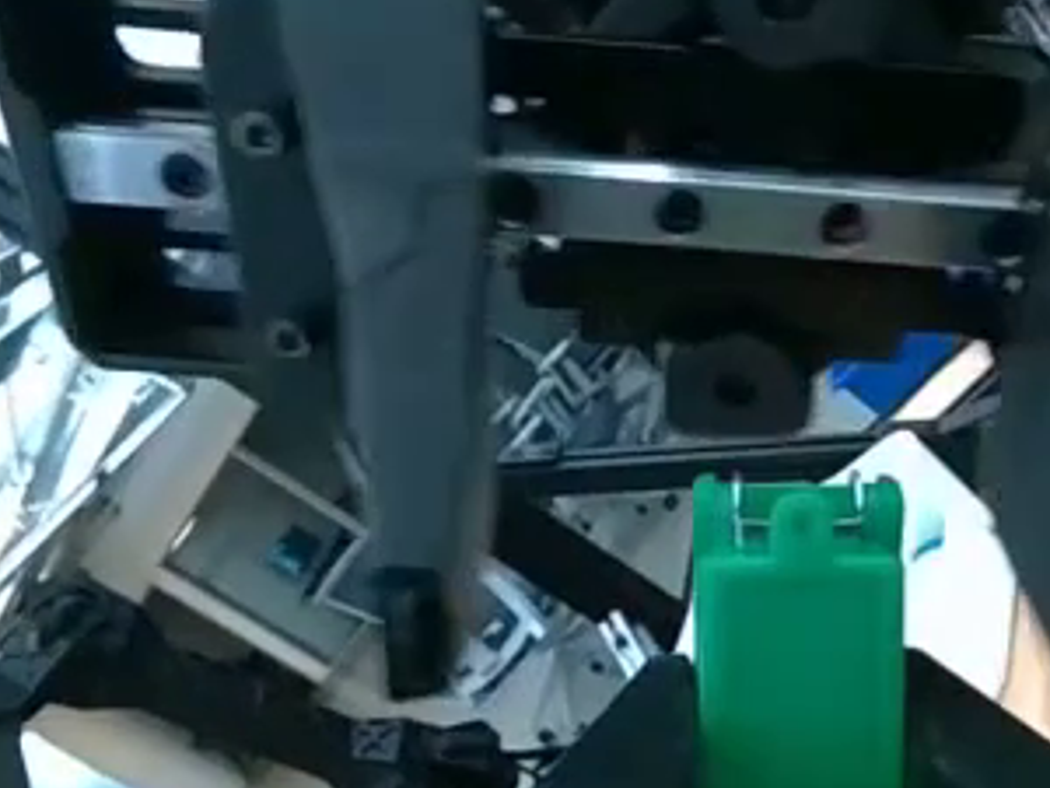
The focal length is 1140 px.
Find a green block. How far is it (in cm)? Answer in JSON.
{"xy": [799, 572], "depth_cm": 8.9}
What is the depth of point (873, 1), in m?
0.129
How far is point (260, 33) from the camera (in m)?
0.116
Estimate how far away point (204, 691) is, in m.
0.827
